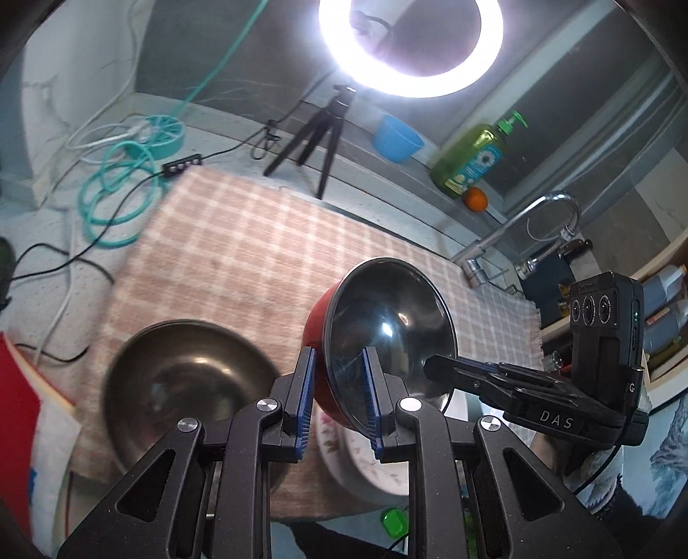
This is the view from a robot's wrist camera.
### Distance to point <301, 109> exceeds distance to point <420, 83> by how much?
6.5 in.

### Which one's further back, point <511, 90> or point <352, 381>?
Point <511, 90>.

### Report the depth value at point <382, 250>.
17.0 in.

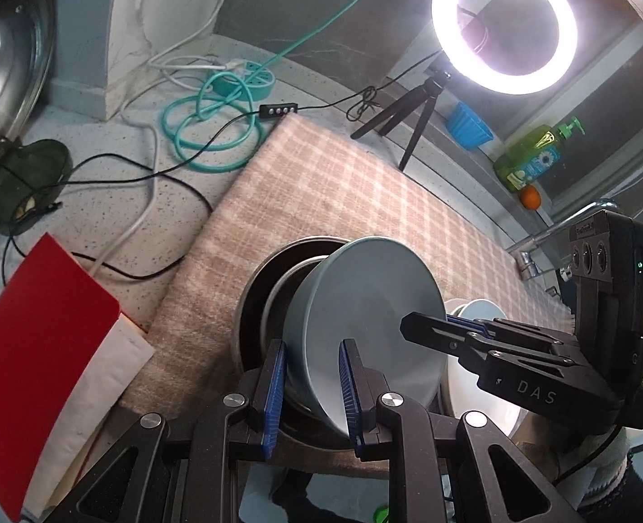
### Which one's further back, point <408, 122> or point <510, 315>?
Point <408, 122>.

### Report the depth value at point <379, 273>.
6.5 in.

